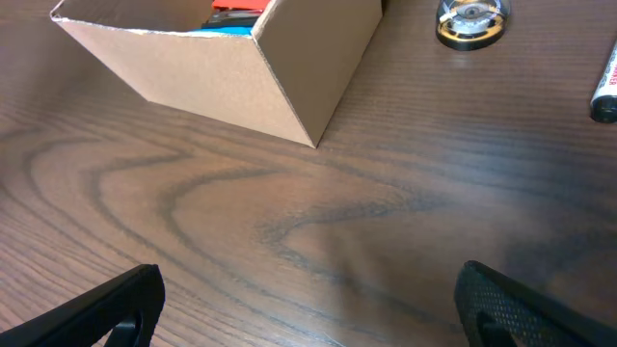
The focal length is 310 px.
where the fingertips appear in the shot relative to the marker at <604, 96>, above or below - below
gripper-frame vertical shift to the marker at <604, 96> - up by 4 cm
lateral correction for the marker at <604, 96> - right by 16 cm
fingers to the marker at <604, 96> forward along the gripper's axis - 10 cm
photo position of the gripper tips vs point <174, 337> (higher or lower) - higher
